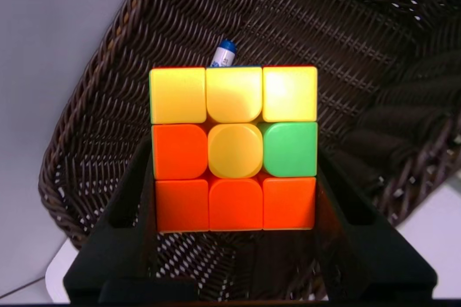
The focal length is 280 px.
gripper aperture needed for the cube in meters?

0.021 m.

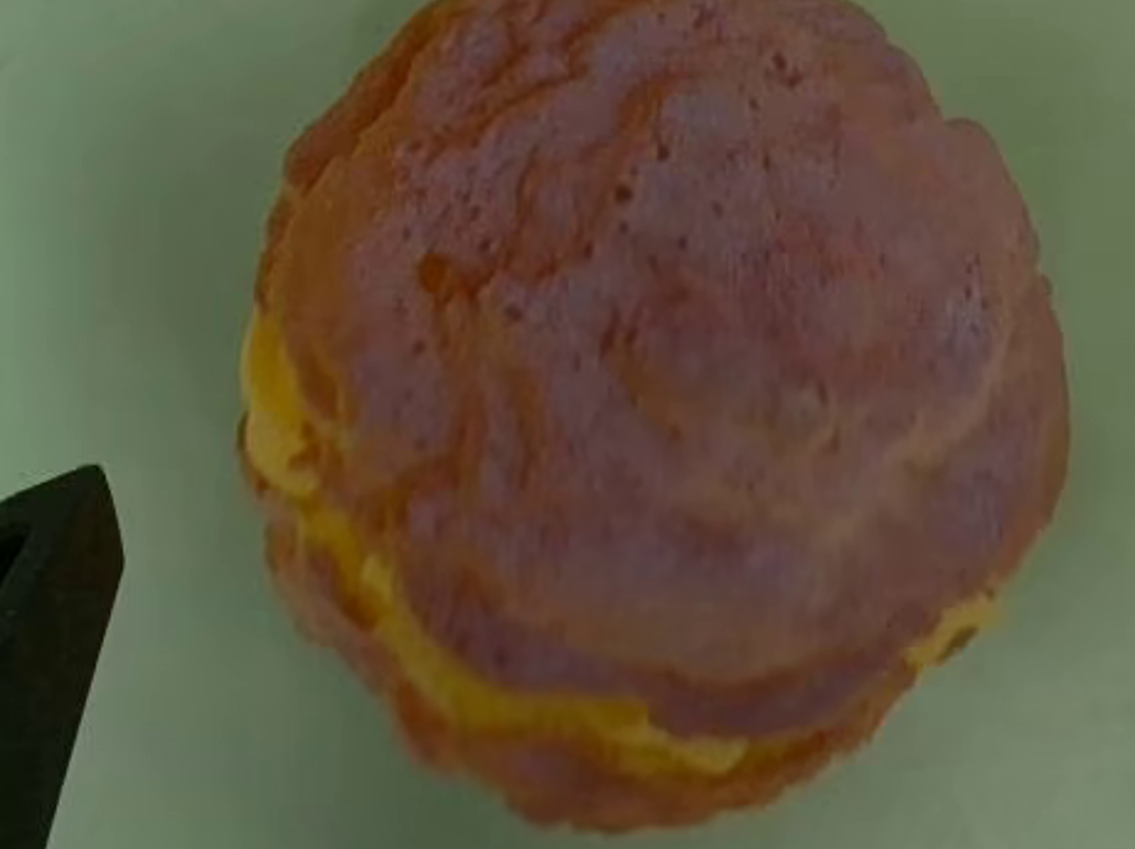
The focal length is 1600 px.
gripper aperture needed for the brown cream puff in meters?

0.067 m.

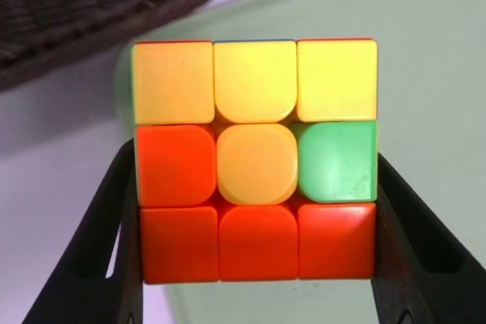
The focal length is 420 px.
gripper aperture needed for the colourful puzzle cube in meters?

0.062 m.

